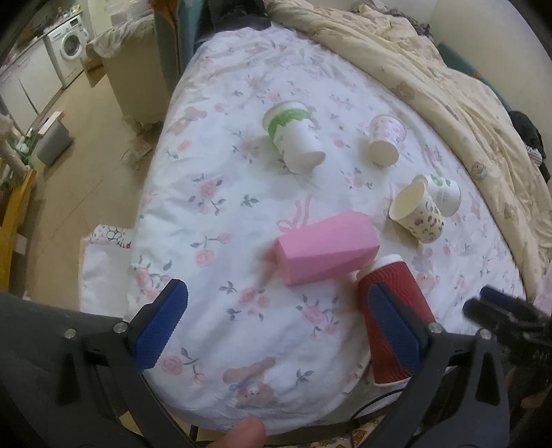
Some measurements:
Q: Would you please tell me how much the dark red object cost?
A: I can't tell its price from the photo
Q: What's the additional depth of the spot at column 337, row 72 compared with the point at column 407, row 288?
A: 260 mm
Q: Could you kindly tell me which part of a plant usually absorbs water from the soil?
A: The roots
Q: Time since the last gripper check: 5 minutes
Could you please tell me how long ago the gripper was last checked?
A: 5 minutes ago
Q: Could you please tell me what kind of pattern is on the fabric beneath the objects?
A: A floral pattern
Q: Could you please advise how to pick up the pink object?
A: Grip it gently by its sides
